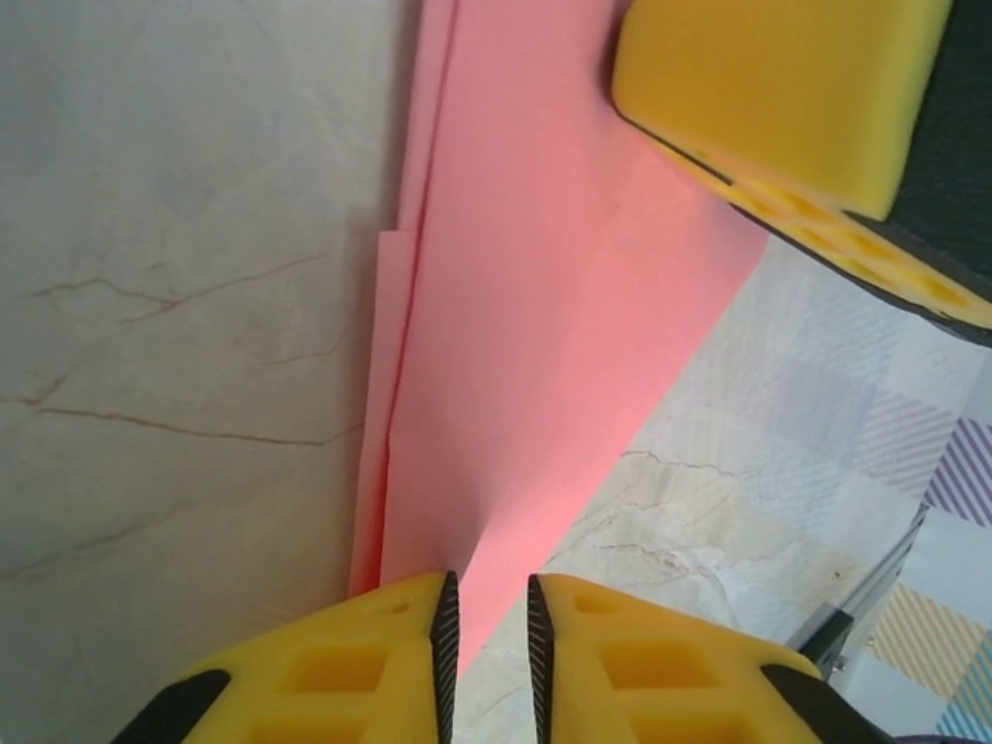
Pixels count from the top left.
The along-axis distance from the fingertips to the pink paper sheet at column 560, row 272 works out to 25 millimeters.
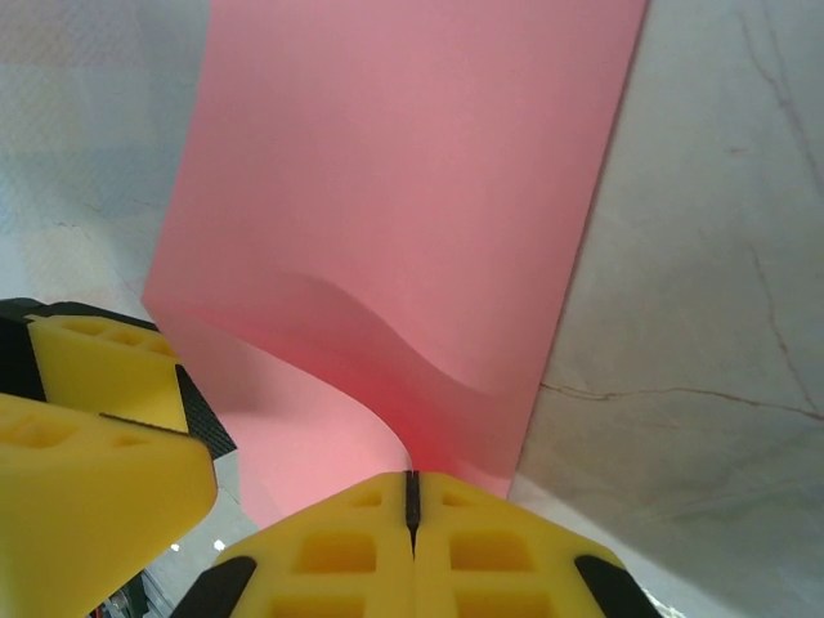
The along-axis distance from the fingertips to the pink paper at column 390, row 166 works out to 32 millimeters.
